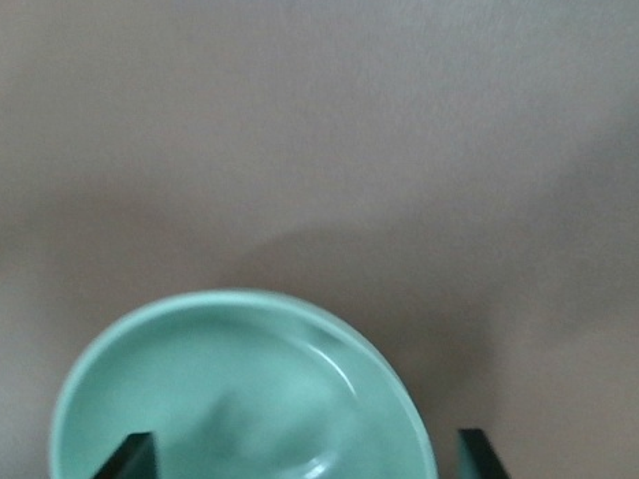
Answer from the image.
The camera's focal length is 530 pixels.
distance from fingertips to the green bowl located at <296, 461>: 2.1 inches
